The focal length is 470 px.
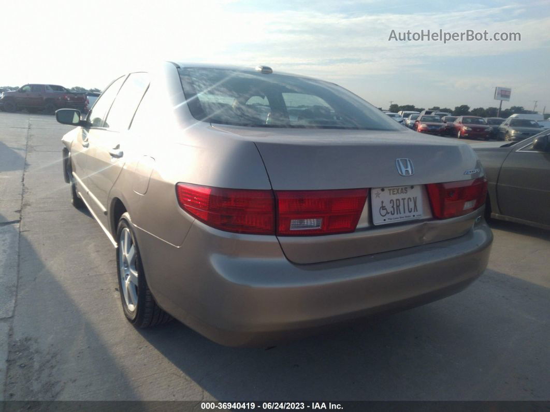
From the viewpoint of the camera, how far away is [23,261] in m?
4.03

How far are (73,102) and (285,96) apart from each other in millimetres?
27934

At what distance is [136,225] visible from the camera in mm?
2627

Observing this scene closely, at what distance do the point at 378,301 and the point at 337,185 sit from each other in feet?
2.01

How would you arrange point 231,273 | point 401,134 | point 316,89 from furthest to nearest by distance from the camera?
1. point 316,89
2. point 401,134
3. point 231,273

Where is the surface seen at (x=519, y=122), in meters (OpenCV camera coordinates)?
(12.77, -4.39, 24.38)

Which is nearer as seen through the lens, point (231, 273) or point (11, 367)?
point (231, 273)

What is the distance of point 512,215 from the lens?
17.0 ft

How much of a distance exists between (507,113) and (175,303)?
6273 cm

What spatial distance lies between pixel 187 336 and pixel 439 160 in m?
1.84

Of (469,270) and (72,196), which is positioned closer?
(469,270)

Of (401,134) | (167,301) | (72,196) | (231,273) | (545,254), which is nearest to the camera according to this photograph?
(231,273)

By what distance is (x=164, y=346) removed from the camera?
280cm

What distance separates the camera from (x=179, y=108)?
2660mm

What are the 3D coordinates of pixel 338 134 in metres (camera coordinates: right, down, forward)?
(0.35, -0.39, 2.57)

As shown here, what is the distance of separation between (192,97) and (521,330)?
8.62 feet

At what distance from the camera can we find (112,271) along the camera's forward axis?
3906 mm

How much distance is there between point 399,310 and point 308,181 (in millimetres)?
900

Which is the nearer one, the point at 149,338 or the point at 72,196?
the point at 149,338

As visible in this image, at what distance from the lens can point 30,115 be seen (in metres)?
26.4

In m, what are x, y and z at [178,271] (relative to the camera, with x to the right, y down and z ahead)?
(-0.45, 0.31, 2.21)

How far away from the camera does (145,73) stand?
335cm

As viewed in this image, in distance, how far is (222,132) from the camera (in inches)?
89.6
